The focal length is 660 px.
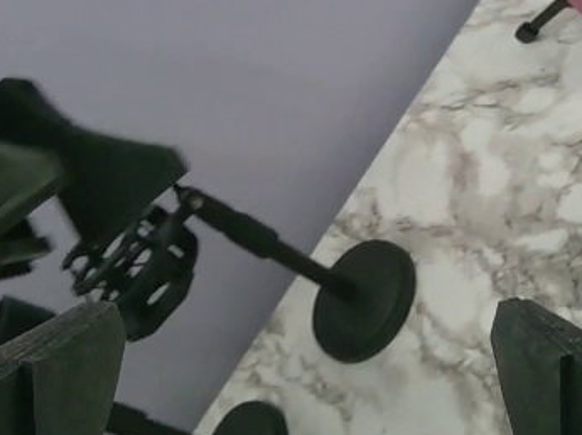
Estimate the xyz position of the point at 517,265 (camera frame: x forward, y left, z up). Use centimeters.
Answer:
(45.3, -15.8, -3.4)

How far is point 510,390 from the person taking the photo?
133mm

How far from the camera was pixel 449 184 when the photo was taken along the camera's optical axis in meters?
0.553

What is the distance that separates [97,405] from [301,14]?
564 mm

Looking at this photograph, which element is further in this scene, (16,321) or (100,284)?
(16,321)

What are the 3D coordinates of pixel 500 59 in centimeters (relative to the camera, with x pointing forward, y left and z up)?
(58.4, -18.7, 14.1)

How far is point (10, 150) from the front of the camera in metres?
0.250

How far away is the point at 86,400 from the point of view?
0.130m

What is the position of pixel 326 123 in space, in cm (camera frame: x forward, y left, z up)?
(68.6, -3.7, 9.6)

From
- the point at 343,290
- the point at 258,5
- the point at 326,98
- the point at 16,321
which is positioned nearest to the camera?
the point at 16,321

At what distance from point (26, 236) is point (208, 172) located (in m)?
0.344

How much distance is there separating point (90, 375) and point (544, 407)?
3.35 inches

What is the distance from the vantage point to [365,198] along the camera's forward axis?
638 millimetres

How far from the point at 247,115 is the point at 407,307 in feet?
0.841

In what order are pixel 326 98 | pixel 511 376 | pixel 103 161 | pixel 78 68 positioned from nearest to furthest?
pixel 511 376, pixel 103 161, pixel 78 68, pixel 326 98

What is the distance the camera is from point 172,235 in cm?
45.0

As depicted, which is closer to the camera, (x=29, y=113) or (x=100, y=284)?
(x=29, y=113)

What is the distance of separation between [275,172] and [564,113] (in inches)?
11.56

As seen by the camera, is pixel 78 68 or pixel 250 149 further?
pixel 250 149

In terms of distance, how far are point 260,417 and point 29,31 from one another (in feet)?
1.242

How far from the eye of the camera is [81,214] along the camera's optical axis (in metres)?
0.338

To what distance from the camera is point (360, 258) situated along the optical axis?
0.569 meters

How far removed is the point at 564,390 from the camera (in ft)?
0.335
